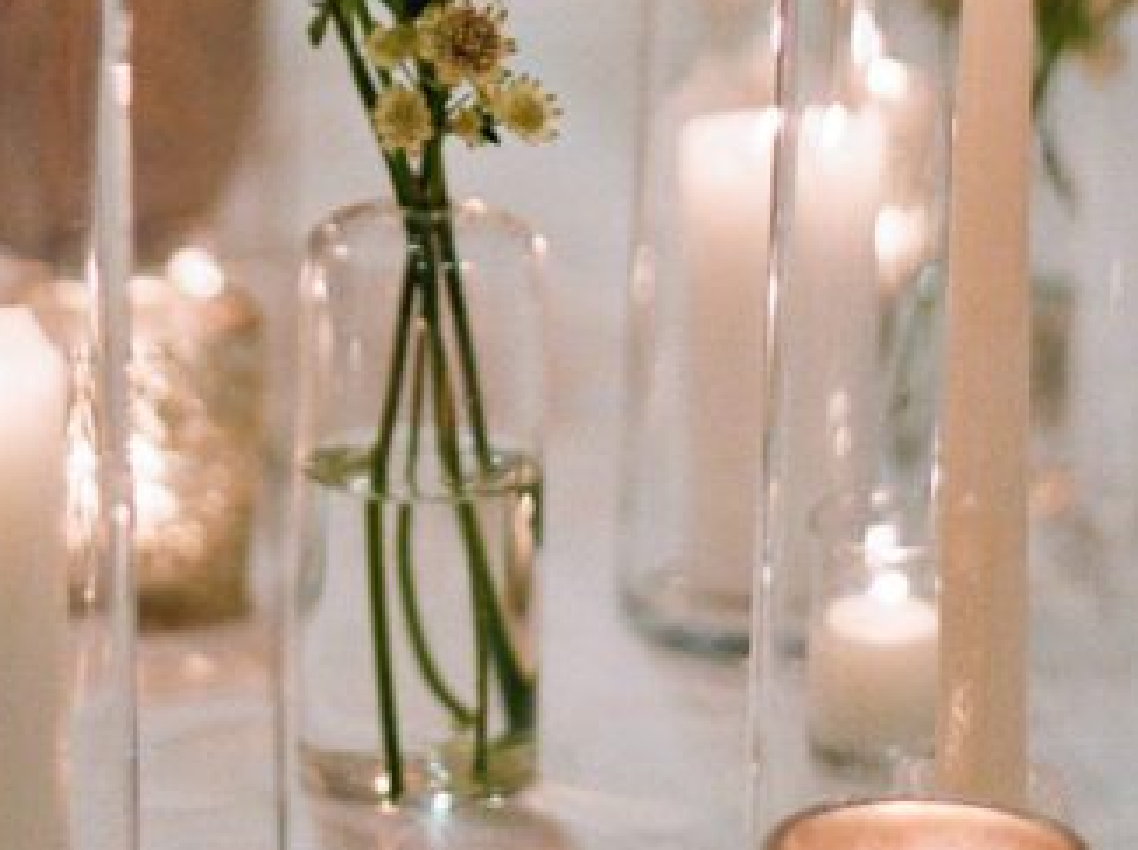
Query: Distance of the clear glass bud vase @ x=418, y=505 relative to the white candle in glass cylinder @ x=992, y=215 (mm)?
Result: roughly 191 millimetres
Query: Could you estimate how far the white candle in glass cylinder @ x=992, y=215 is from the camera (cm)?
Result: roughly 160.8 centimetres
